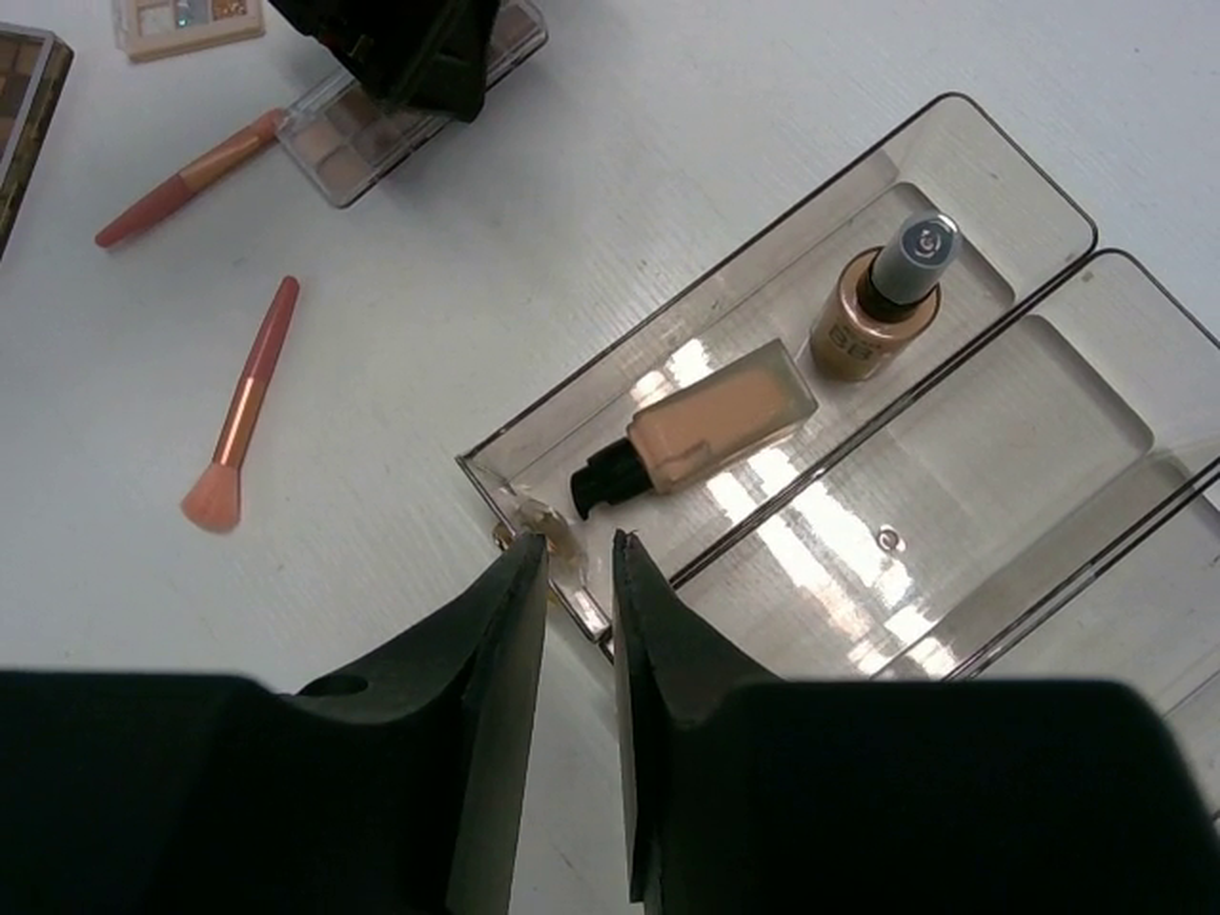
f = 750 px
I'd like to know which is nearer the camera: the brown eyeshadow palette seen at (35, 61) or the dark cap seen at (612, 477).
dark cap

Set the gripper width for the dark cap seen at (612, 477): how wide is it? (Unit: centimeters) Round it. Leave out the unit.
2

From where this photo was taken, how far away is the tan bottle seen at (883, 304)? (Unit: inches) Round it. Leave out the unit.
10

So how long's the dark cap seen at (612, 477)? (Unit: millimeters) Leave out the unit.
29

